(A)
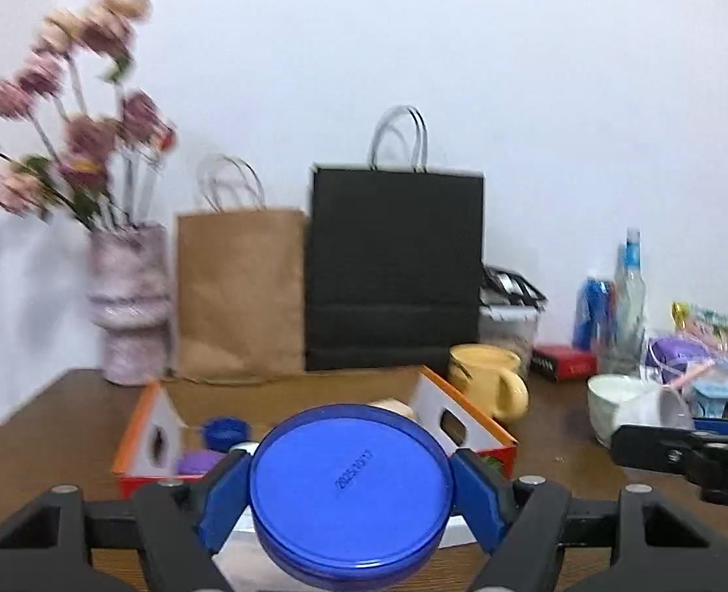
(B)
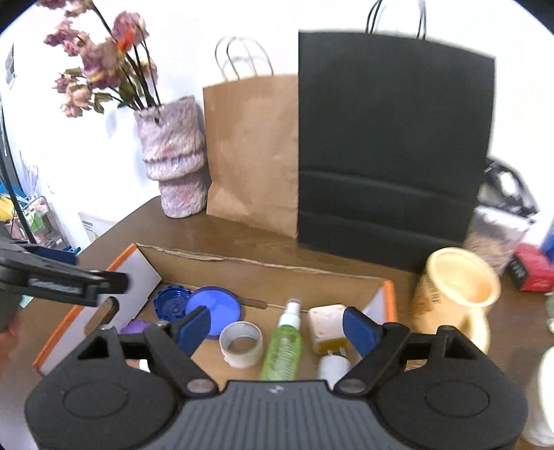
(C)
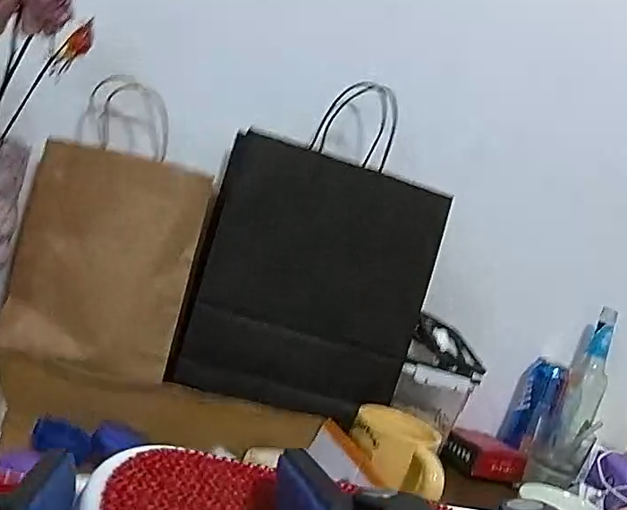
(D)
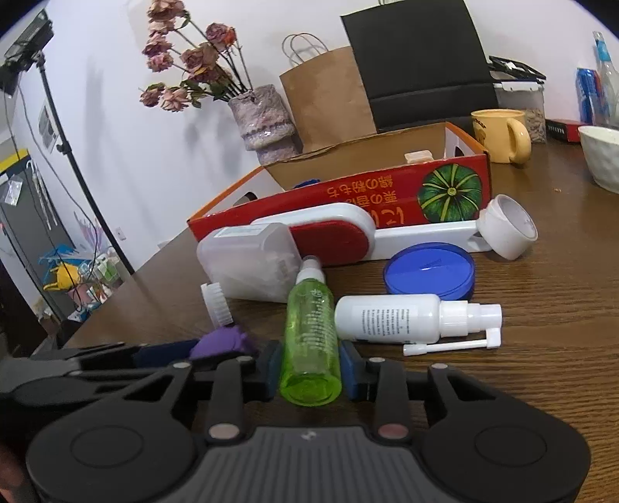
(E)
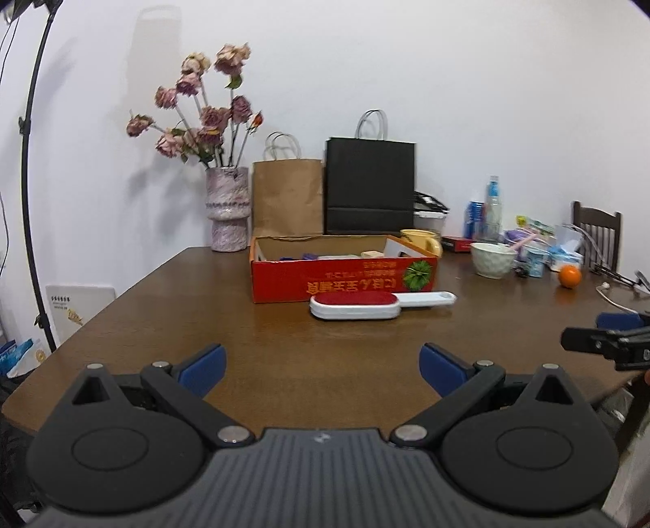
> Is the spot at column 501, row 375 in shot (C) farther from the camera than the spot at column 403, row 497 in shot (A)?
yes
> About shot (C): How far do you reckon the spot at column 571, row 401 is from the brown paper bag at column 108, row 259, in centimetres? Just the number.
66.8
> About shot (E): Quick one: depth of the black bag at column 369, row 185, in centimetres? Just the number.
81.3
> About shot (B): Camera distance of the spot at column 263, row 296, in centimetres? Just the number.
31.4
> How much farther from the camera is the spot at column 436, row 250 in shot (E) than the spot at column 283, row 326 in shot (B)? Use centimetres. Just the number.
43.3
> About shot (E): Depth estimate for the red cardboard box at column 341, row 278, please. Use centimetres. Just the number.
49.4
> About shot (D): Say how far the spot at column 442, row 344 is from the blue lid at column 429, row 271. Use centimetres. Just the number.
6.1
